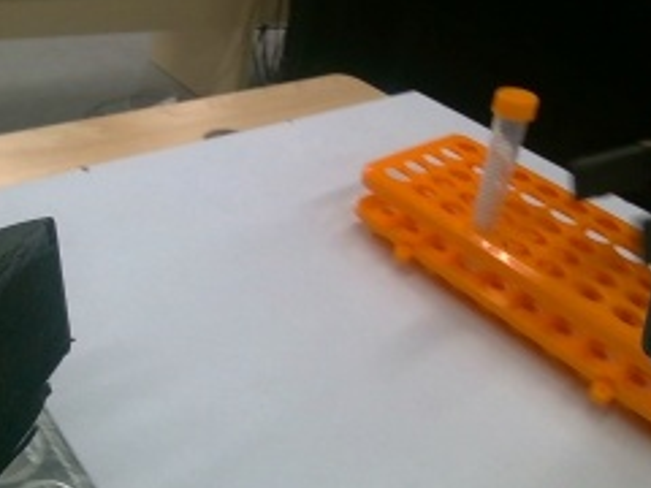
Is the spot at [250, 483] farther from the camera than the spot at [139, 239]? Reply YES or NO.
NO
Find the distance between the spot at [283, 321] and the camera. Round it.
33 centimeters
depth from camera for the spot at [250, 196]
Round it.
42 centimeters
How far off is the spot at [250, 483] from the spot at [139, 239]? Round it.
17 centimeters
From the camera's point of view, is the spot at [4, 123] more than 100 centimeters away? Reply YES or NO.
YES
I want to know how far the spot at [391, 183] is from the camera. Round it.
38 centimeters
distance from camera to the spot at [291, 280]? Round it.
36 centimeters
